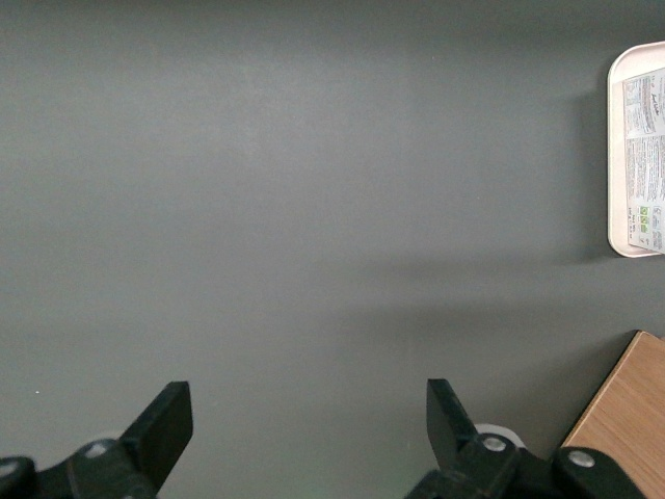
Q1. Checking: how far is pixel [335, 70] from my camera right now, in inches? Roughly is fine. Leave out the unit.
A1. 20

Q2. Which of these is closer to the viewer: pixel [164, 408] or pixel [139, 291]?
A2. pixel [164, 408]

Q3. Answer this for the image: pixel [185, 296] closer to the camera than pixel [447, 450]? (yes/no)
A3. no

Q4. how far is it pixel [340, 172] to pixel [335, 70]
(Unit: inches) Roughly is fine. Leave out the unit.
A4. 5

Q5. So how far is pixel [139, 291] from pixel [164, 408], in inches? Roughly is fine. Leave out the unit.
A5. 21

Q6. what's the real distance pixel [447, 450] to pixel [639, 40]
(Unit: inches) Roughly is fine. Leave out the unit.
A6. 24

